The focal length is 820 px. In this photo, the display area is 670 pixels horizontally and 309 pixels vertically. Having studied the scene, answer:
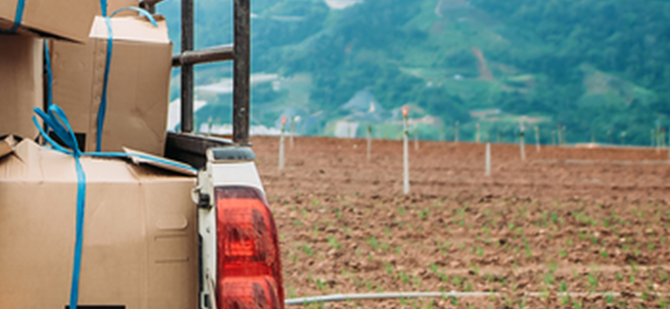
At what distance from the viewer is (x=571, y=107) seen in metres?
58.5

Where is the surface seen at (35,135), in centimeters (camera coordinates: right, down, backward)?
(-90, -5, -239)

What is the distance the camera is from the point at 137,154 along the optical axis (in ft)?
6.89

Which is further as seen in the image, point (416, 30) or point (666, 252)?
point (416, 30)

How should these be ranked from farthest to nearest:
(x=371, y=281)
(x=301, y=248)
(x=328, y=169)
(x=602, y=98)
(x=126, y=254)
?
(x=602, y=98), (x=328, y=169), (x=301, y=248), (x=371, y=281), (x=126, y=254)

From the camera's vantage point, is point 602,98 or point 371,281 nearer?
point 371,281

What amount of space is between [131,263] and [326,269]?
174 inches

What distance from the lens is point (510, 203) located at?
35.5 ft

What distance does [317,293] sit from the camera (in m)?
5.62

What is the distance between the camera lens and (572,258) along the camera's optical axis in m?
7.51

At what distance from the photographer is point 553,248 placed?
7952mm

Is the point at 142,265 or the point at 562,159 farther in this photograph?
the point at 562,159

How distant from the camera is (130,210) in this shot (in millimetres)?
2003

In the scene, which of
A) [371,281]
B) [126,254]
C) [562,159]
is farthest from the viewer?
[562,159]

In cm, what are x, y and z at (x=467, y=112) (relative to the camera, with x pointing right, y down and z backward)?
(818, -275, -5507)

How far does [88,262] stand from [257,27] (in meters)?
69.4

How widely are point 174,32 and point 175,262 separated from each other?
128 ft

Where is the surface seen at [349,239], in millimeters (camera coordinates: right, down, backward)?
(98, 760, -7684)

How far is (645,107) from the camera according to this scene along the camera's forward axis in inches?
2325

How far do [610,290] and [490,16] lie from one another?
6426 cm

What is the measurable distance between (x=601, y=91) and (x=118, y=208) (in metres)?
62.0

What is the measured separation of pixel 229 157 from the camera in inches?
79.9

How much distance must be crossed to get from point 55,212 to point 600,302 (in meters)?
4.63
